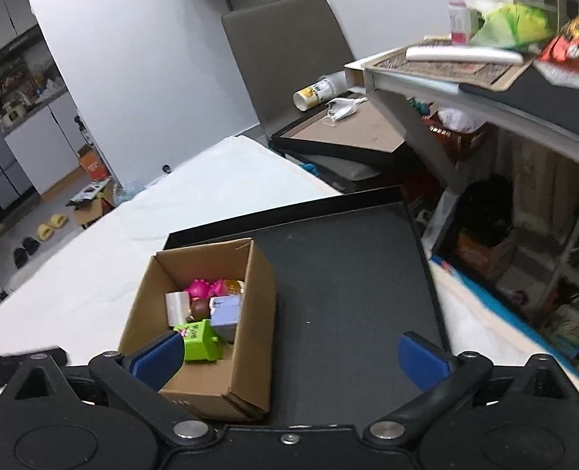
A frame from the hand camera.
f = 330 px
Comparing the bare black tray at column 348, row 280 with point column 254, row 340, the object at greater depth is the bare black tray at column 348, row 280.
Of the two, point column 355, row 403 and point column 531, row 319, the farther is point column 531, row 319.
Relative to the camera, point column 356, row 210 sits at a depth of 20.5 inches.
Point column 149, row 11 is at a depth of 48.9 inches.
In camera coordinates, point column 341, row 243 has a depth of 19.1 inches.
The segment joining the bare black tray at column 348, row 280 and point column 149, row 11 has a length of 62.7 inches.
